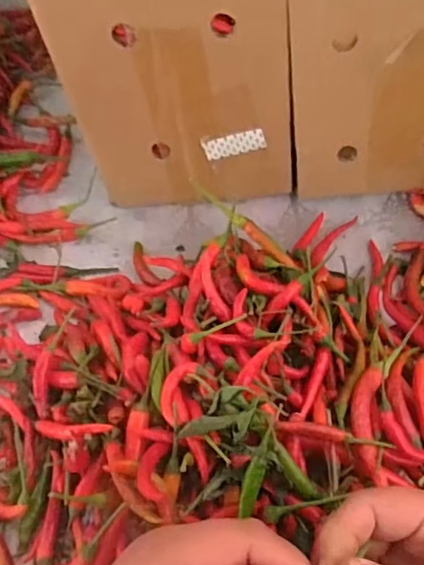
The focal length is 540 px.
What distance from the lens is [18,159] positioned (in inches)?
18.85

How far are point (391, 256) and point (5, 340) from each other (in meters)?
0.288

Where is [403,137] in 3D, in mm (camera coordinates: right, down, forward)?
(134, -95, 389)

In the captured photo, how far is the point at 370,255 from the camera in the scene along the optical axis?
1.349ft

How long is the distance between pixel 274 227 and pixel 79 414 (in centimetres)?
21.4

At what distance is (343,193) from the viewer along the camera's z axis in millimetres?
440

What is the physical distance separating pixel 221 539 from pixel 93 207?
32.8 centimetres

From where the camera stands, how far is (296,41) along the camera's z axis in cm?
35.2

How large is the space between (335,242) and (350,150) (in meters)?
0.065

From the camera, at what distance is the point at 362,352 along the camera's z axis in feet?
1.100

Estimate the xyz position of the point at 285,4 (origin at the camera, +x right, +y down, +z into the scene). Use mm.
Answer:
(43, -151, 336)

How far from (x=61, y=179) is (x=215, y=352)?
255 mm

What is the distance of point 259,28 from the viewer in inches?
13.70

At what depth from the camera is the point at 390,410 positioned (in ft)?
0.959

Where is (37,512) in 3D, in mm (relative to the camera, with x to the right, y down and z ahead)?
(-104, 140, 308)

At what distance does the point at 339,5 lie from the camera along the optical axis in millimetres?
332

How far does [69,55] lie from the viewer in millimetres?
371
